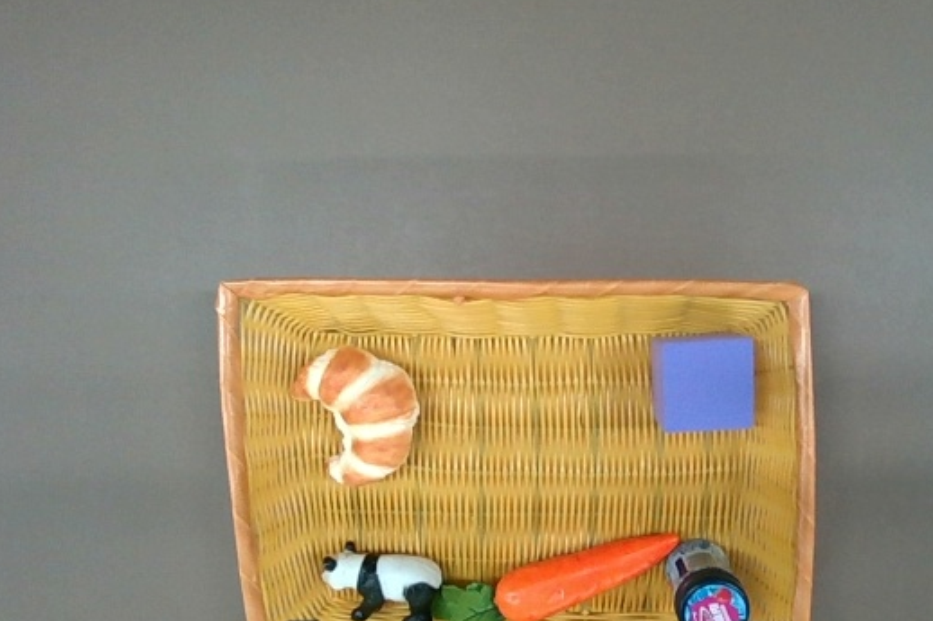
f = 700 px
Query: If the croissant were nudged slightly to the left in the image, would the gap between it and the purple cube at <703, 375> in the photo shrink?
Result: no
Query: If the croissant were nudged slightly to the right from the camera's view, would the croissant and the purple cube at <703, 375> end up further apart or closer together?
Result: closer together
